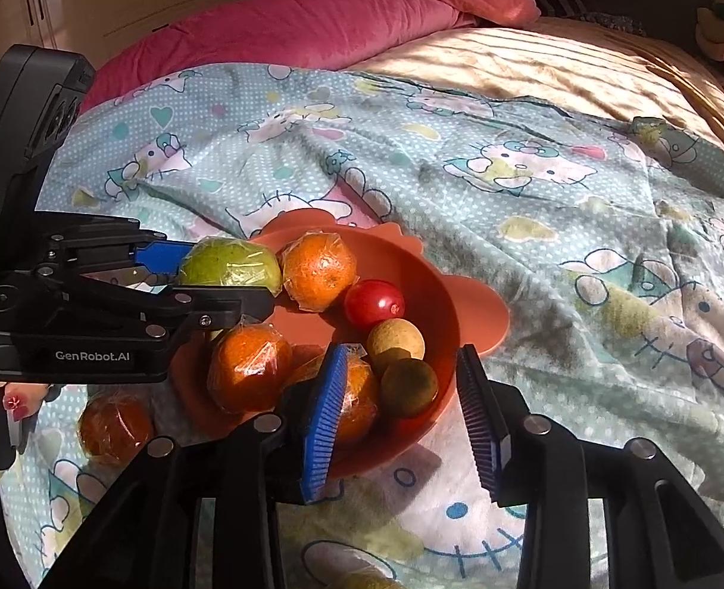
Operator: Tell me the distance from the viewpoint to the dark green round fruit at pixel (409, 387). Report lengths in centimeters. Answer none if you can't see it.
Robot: 13.6 cm
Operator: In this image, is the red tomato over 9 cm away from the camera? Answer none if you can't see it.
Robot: Yes
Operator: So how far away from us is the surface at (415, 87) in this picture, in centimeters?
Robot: 38.7 cm
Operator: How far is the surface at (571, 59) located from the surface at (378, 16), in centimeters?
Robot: 37.9 cm
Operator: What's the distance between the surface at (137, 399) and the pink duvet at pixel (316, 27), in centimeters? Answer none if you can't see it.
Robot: 56.0 cm
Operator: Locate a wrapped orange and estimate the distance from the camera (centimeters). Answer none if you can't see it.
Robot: (358, 396), 13.3 cm
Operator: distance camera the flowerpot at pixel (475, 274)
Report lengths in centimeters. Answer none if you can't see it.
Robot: none
